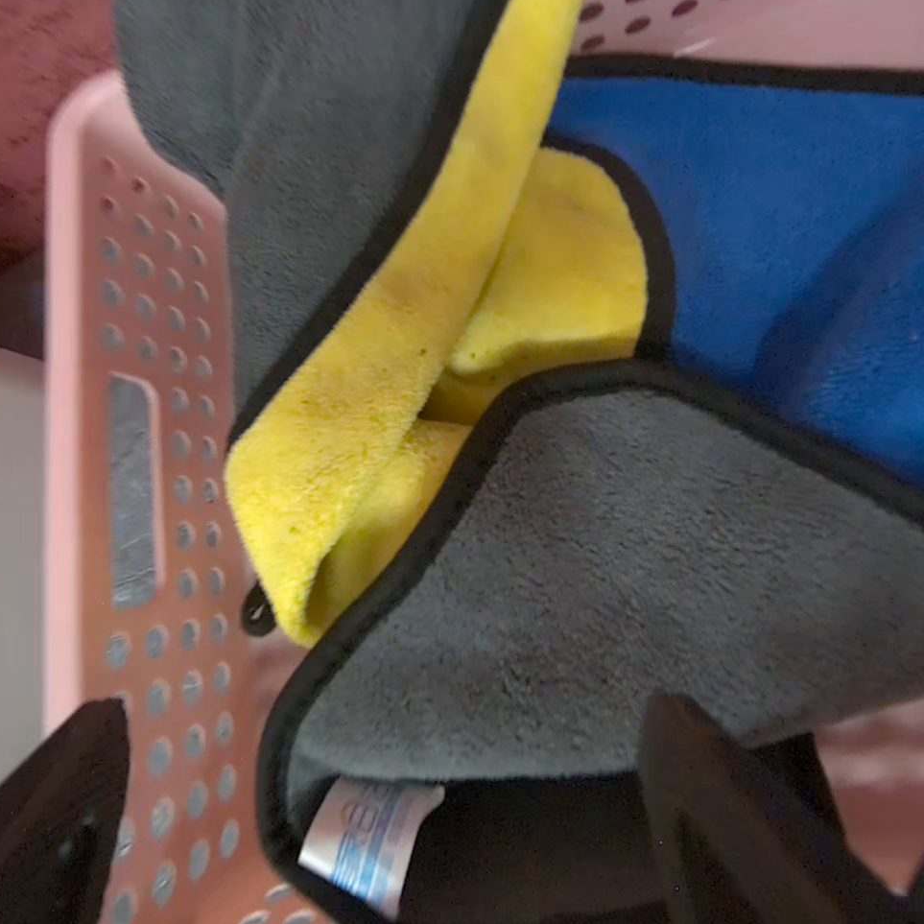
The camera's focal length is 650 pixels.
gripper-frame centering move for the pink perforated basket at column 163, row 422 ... 7.8 cm to the left, 3.0 cm down
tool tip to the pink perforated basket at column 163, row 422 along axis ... 13.8 cm
